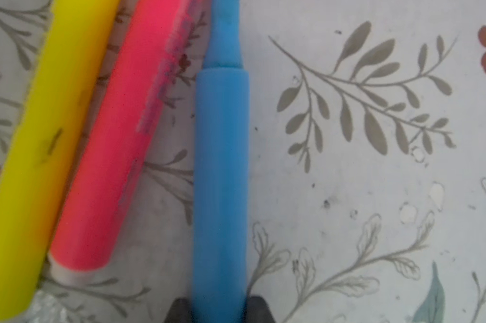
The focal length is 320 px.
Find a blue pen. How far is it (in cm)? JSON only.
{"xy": [221, 155], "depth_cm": 8.3}
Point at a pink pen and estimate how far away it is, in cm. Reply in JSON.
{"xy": [147, 85], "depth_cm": 8.2}
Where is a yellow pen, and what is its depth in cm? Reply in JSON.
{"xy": [60, 106], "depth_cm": 7.9}
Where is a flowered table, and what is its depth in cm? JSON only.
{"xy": [436, 106], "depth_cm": 10.6}
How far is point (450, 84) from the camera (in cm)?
10.6
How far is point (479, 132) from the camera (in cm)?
10.8
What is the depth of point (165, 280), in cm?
9.7
